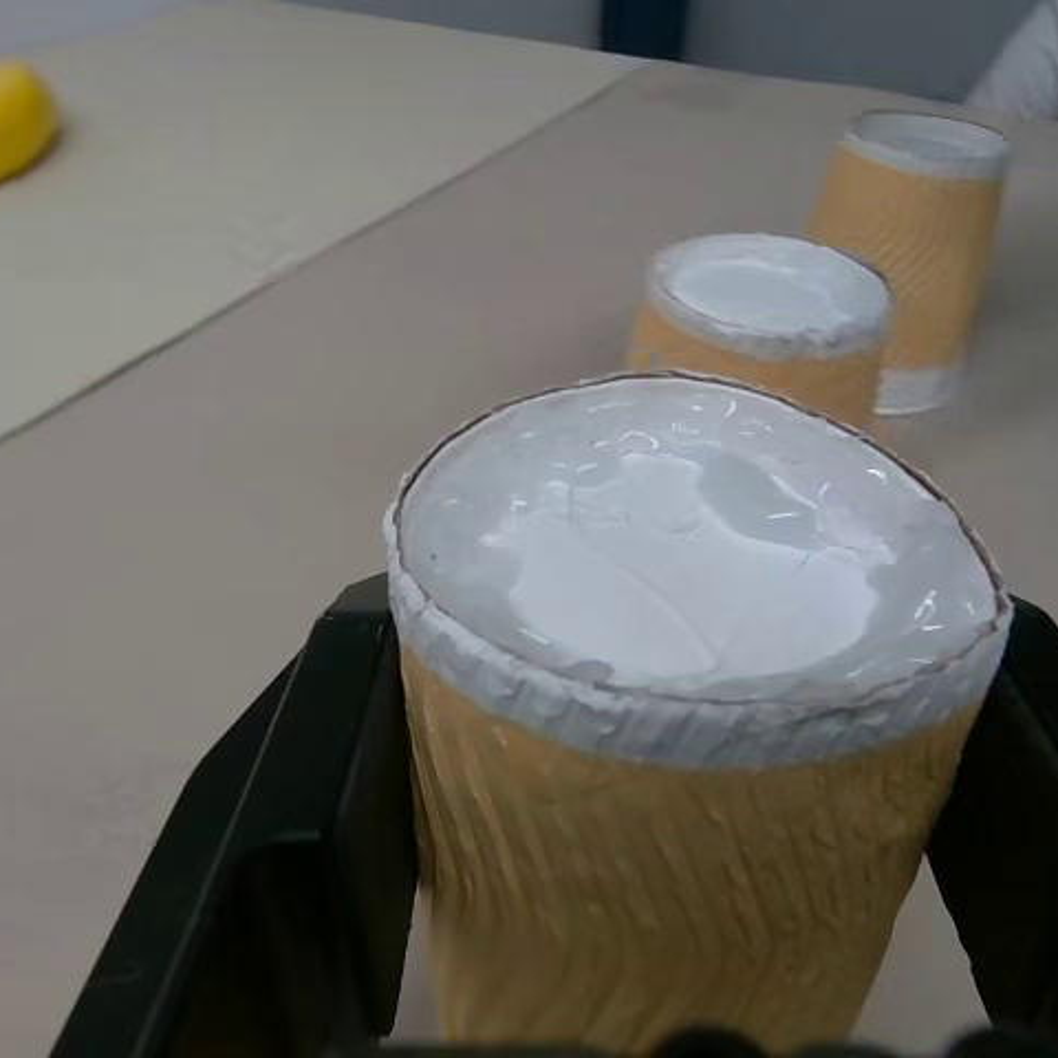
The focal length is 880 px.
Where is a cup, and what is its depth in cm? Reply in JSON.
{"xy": [704, 629], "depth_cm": 6.8}
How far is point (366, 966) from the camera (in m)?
0.063
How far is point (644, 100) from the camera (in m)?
0.598
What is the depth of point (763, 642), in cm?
6.7
